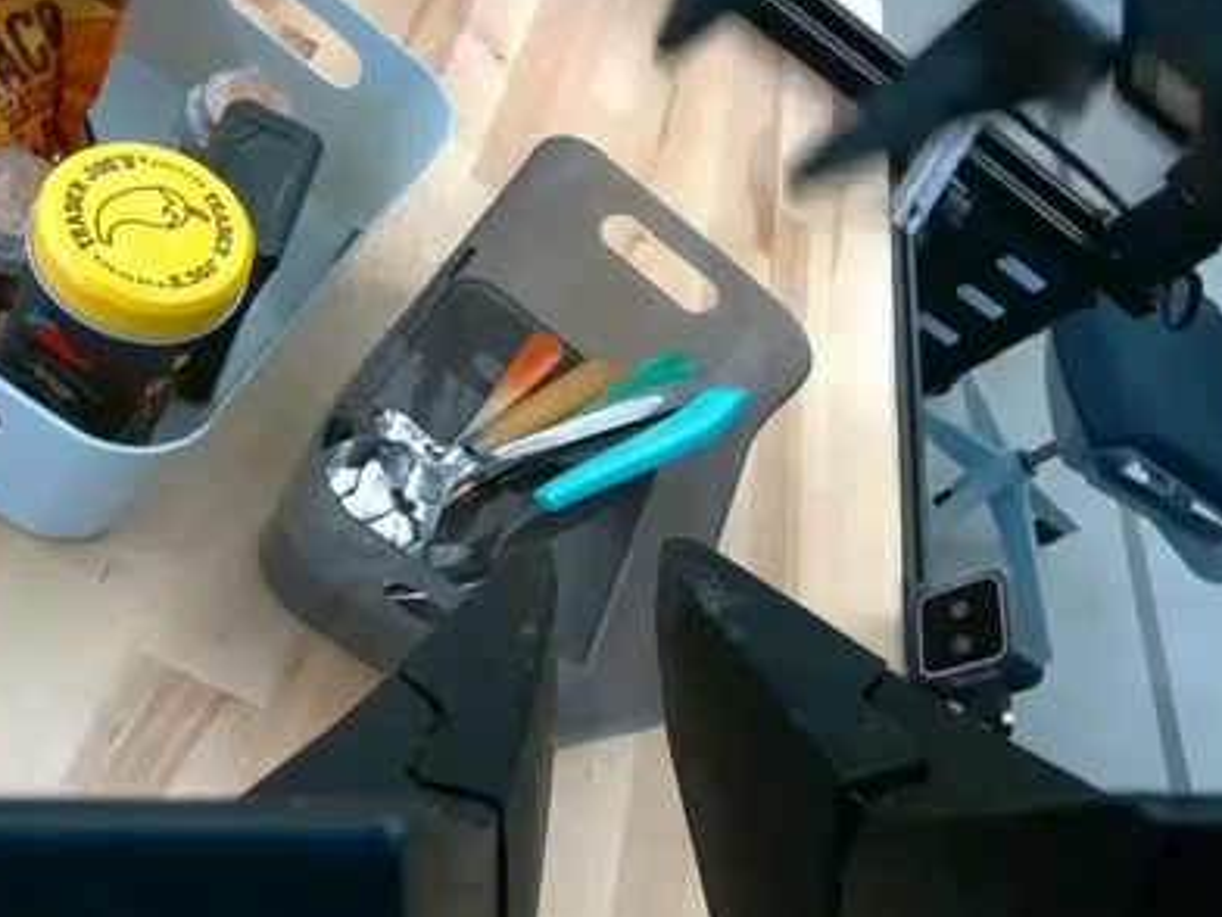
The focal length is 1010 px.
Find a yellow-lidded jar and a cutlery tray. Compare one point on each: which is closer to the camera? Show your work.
Yellow-lidded jar: at (144, 244), depth ~ 22.4 cm
Cutlery tray: at (565, 244), depth ~ 40.0 cm
Comparison: 22.4 < 40.0
Closer: yellow-lidded jar
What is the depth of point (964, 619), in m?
0.442
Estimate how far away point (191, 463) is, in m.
0.322
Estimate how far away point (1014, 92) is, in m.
0.244
